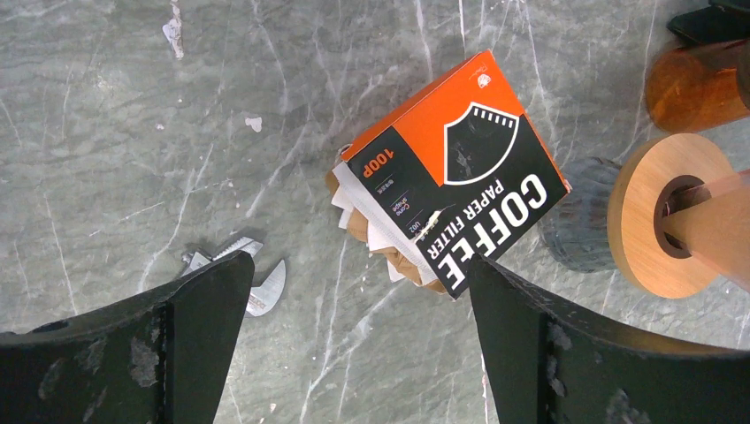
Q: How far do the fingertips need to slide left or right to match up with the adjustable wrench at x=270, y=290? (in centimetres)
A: 7.1 left
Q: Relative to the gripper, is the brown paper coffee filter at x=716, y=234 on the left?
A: No
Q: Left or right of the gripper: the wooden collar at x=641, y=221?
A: right
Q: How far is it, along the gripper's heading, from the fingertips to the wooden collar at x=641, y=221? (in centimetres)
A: 8.2
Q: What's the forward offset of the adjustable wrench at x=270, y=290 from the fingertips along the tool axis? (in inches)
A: 2.1
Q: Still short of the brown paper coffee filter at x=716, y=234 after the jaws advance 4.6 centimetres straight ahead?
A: Yes
